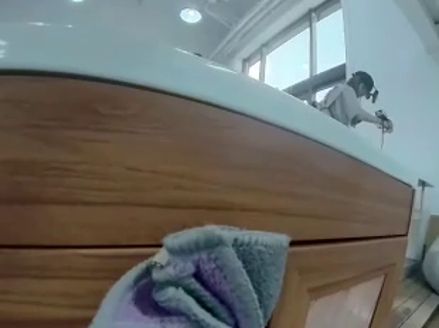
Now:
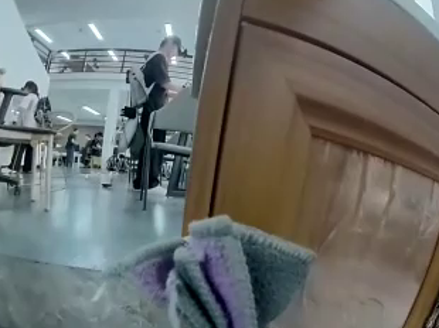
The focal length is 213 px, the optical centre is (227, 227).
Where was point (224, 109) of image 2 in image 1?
moved
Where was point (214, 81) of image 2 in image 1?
moved
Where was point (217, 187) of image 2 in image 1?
moved
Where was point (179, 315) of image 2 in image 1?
moved
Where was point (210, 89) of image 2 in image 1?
moved
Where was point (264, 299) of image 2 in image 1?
on the gripper
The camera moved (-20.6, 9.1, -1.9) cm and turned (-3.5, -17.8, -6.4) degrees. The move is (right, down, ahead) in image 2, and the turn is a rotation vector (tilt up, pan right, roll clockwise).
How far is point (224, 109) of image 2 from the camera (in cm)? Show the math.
Match in image 1: it moved, so can't triangulate
Estimated depth ≈ 9.7 cm
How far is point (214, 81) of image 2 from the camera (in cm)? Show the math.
Match in image 1: it moved, so can't triangulate
Estimated depth ≈ 9.0 cm
